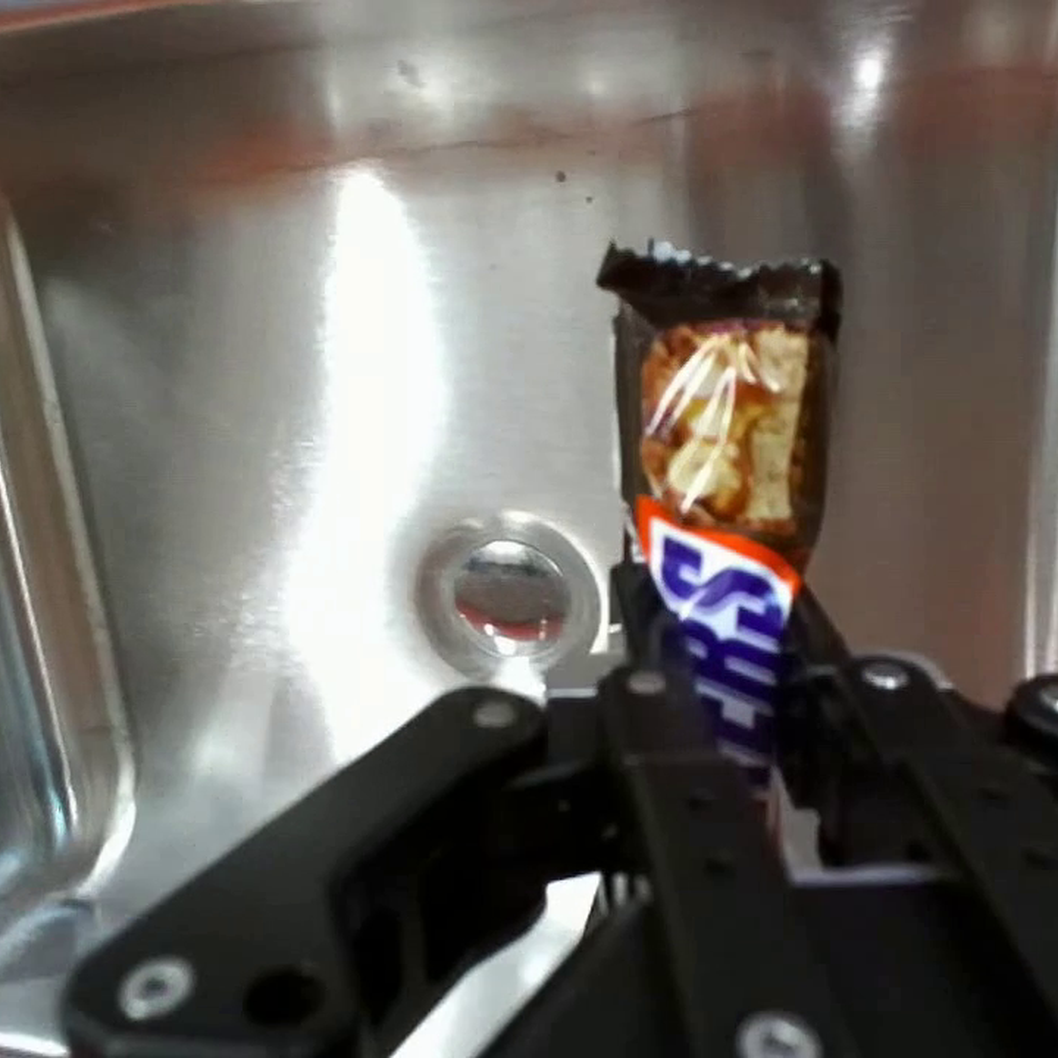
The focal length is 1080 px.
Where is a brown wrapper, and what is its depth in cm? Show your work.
Location: (726, 328)
Endpoints: (699, 527), (721, 263)
Size in pixels = √((721 − 699)² + (527 − 263)²) = 265 px
Actual size ≈ 3.8 cm
Depth = focal length × actual size / size in pixels = 1080 × 3.8 / 265 = 15.5 cm
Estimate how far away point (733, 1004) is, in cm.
7.3
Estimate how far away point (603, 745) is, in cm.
12.5
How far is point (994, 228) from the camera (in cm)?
29.4
